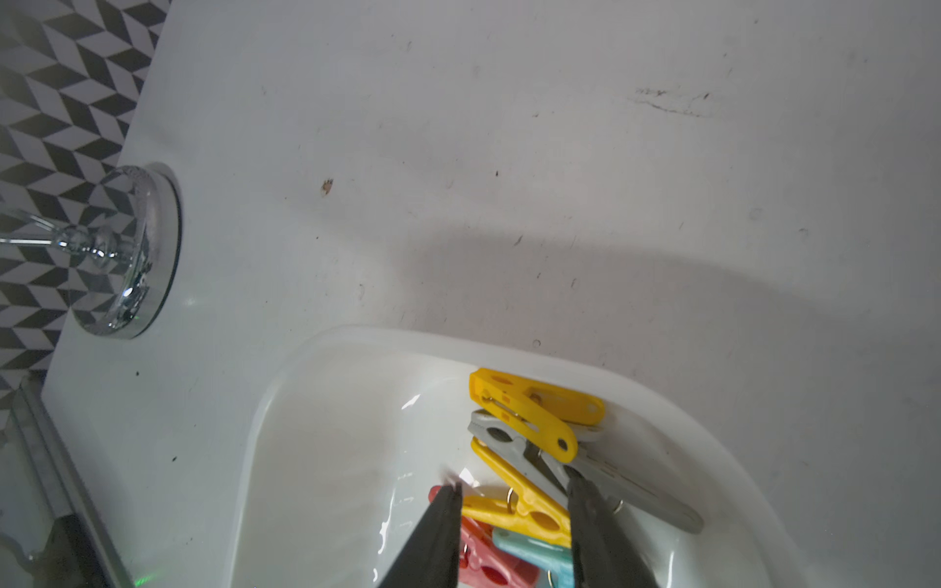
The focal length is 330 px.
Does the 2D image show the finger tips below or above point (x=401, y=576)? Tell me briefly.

In the 2D image, the finger tips are above point (x=401, y=576).

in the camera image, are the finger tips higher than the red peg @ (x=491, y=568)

Yes.

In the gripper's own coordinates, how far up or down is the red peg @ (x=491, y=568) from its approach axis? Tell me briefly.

Move 0.07 m down.

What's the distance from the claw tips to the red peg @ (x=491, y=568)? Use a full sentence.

The distance separating the red peg @ (x=491, y=568) from the fingertips is 0.07 m.

